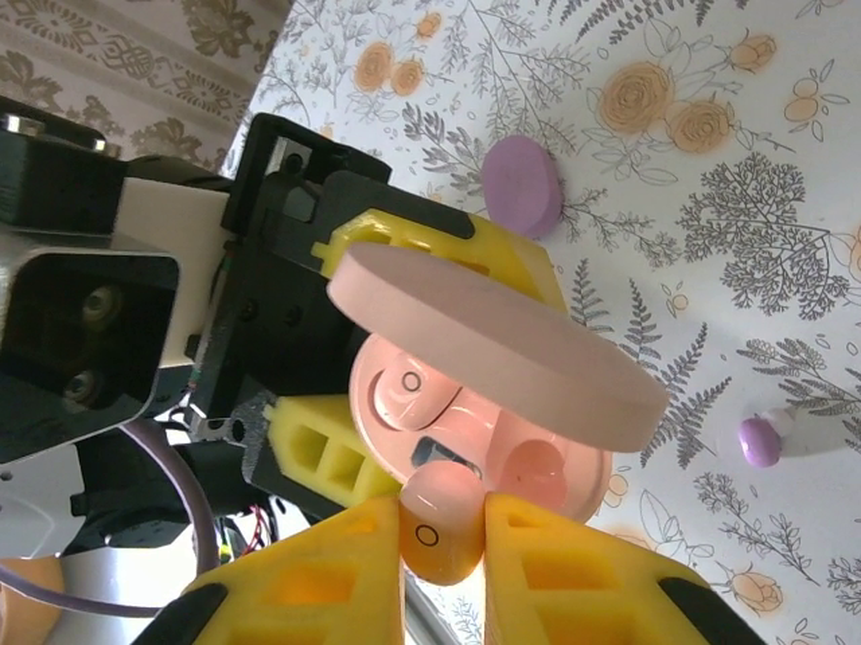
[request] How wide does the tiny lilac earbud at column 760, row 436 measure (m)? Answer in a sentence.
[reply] The physical width of the tiny lilac earbud at column 760, row 436 comes out to 0.018 m.
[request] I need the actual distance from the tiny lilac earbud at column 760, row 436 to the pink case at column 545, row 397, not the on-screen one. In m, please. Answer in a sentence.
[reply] The tiny lilac earbud at column 760, row 436 and the pink case at column 545, row 397 are 0.209 m apart.
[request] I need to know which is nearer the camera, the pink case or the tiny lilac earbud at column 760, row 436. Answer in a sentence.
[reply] Between the pink case and the tiny lilac earbud at column 760, row 436, the one closer to the camera is the pink case.
